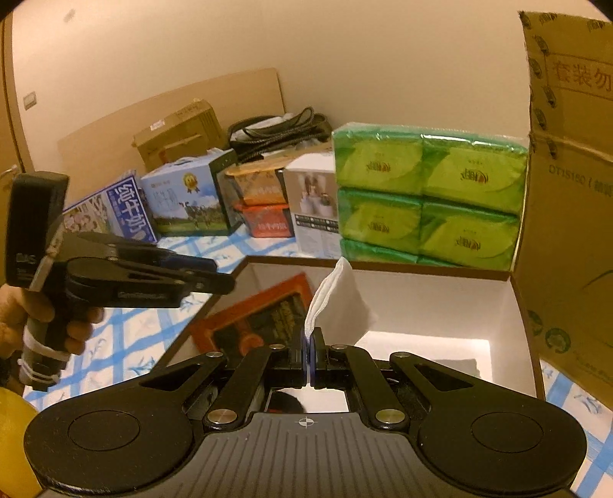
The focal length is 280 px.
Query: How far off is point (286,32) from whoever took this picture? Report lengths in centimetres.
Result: The camera is 118.2 centimetres from point (286,32).
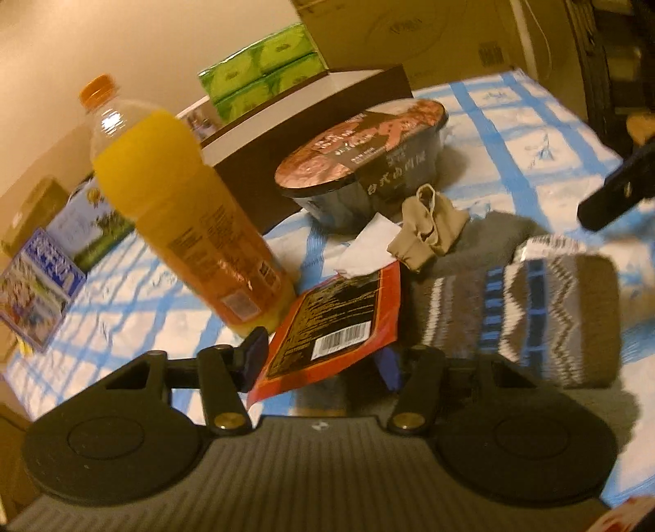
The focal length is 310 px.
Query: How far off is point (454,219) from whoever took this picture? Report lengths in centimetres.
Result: The camera is 25.7 centimetres from point (454,219).
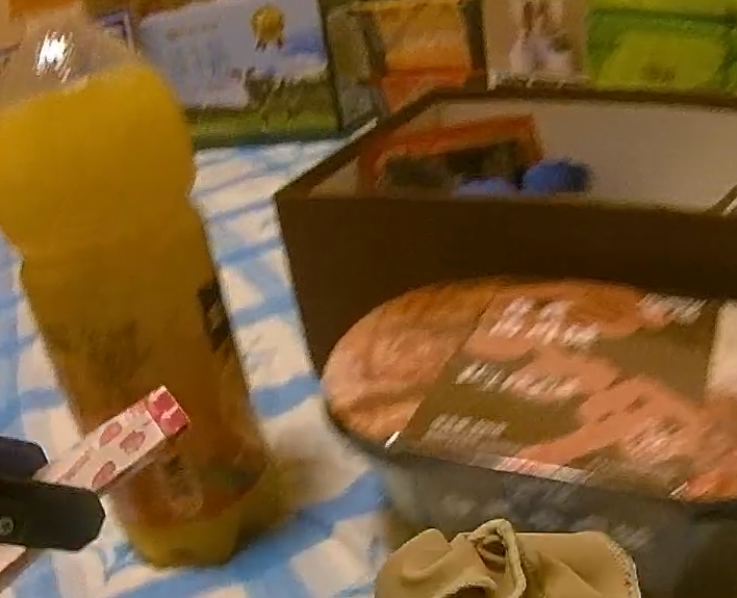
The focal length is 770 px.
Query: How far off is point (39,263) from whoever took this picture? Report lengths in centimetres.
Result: The camera is 29.7 centimetres from point (39,263).
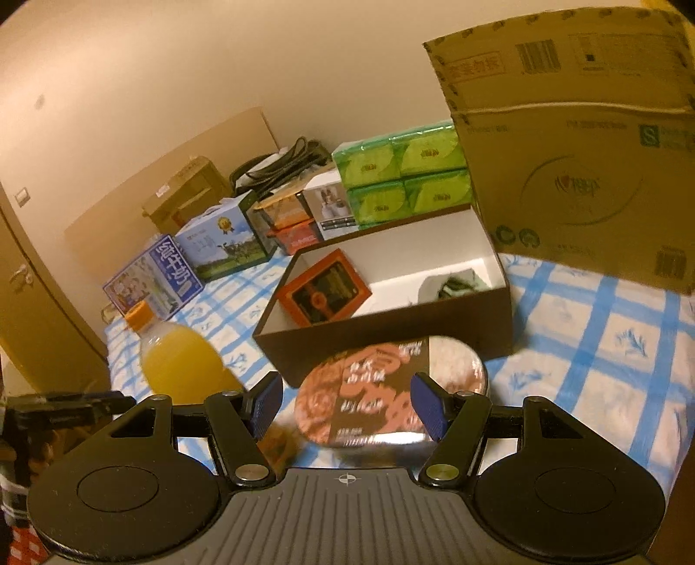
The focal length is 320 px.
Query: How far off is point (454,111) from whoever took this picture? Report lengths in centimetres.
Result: The camera is 43.0 centimetres from point (454,111).
